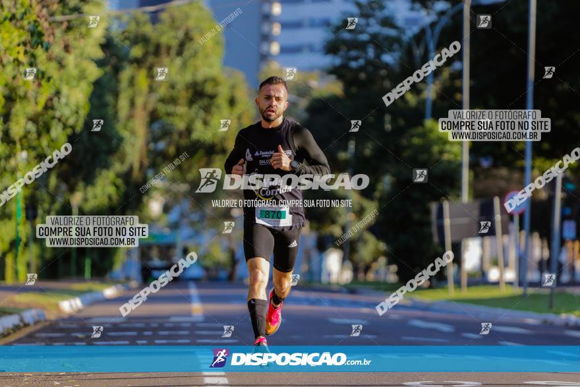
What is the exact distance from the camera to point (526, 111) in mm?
33562

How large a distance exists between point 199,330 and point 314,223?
2088 inches

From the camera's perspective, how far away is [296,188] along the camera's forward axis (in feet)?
33.0

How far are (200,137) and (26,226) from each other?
43.6ft

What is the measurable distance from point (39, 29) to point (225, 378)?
23.5 ft

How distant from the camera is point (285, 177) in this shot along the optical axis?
32.1 feet

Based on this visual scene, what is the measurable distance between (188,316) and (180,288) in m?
27.0

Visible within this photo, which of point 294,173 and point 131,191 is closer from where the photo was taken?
point 294,173

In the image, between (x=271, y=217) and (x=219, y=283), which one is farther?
(x=219, y=283)

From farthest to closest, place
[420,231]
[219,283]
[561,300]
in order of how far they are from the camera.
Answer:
[219,283]
[420,231]
[561,300]

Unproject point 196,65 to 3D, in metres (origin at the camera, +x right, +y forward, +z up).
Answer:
(-4.08, 50.94, 5.55)

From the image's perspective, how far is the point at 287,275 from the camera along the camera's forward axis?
10344mm

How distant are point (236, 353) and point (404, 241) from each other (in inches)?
1239

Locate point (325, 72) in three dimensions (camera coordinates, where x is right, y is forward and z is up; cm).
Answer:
(173, 5750, 591)

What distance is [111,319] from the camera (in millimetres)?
20797

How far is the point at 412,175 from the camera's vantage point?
4222cm

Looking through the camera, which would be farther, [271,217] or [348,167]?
[348,167]

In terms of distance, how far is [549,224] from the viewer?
48.2 m

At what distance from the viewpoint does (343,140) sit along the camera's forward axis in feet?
203

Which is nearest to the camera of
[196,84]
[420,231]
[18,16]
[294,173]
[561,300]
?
[294,173]

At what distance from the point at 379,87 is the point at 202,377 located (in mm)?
46486

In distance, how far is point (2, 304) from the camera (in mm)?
22766

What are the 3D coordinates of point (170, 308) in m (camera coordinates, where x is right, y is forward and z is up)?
(-2.59, 25.38, -2.49)
